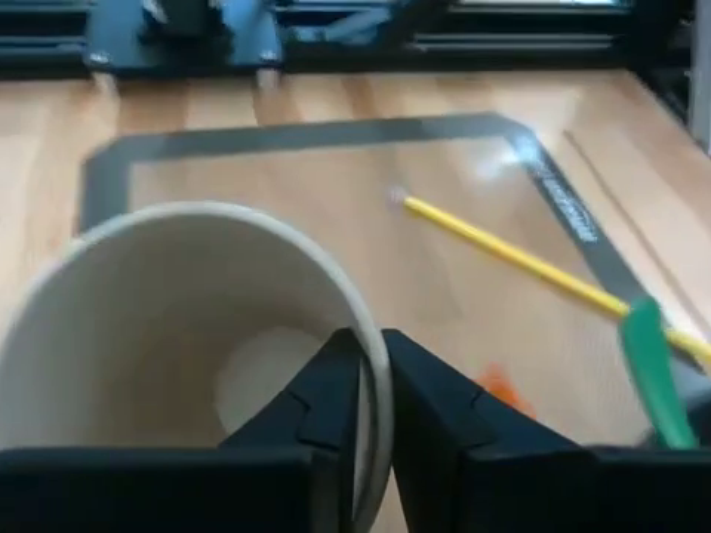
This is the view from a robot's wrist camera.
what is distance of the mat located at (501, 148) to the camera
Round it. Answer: Approximately 33 centimetres.
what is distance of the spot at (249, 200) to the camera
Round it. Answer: Approximately 27 centimetres.
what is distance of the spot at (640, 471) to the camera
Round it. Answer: Approximately 4 centimetres.
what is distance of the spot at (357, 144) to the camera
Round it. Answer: Approximately 31 centimetres.
